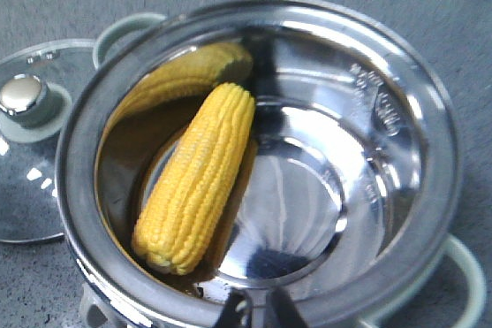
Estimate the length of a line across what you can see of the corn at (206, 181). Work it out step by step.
Physical size ≈ 4.7 cm
Opposite edges: (167, 163), (229, 192)
Size in the image = √((229 - 167)² + (192 - 163)²) = 68 px
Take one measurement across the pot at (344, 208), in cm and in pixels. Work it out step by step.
Physical size ≈ 22.9 cm
Opposite edges: (58, 196), (461, 166)
Size in the image = √((461 - 58)² + (196 - 166)²) = 404 px
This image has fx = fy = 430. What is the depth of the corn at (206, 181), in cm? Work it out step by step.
Depth = focal length × physical size / size in the image = 430 × 4.7 / 68 = 29.7 cm
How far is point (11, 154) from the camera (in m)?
0.425
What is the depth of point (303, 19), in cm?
30.8
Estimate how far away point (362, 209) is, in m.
0.315
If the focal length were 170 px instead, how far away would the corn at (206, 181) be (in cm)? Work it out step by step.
Depth = focal length × physical size / size in the image = 170 × 4.7 / 68 = 11.8 cm
